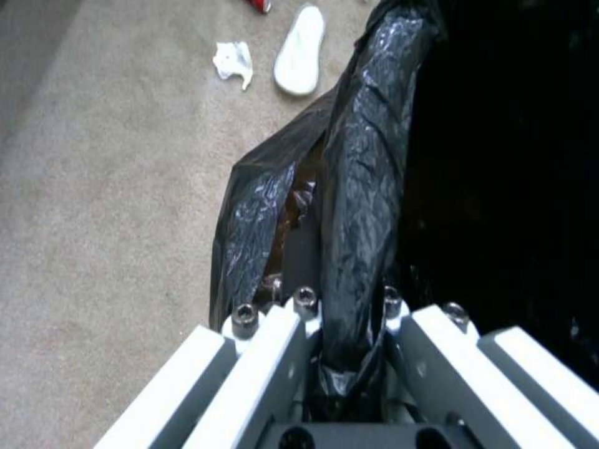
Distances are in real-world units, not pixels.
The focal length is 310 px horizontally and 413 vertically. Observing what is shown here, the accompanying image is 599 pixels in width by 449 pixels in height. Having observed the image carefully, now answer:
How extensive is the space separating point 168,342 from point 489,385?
0.511 meters

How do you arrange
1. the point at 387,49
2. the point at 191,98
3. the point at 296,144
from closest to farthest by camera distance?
the point at 387,49
the point at 296,144
the point at 191,98

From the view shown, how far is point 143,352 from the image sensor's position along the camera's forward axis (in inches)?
18.92

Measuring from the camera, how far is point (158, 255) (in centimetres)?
54.5

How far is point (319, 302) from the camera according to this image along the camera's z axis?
3.79 inches

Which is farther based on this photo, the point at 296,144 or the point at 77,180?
the point at 77,180

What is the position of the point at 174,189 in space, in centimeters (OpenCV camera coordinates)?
(-24.4, -5.0, 60.3)

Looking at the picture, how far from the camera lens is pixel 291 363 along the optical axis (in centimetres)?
8.0

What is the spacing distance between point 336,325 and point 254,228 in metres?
0.048

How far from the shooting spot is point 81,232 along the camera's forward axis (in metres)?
0.538

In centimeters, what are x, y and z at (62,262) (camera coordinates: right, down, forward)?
(-39.8, 4.9, 51.2)

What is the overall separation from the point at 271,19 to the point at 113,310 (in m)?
0.684

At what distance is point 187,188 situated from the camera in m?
0.609

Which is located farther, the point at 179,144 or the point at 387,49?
the point at 179,144

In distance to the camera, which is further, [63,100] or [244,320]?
[63,100]

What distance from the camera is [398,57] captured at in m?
0.103

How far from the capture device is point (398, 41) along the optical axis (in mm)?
105

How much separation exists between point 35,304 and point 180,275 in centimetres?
21.7

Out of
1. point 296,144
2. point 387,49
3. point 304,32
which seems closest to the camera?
point 387,49

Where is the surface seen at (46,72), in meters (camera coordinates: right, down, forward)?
(-0.542, -0.244, 0.655)

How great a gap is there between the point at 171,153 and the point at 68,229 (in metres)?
0.209

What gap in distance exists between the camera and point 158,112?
667 mm

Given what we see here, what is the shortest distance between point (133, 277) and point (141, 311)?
0.051 metres
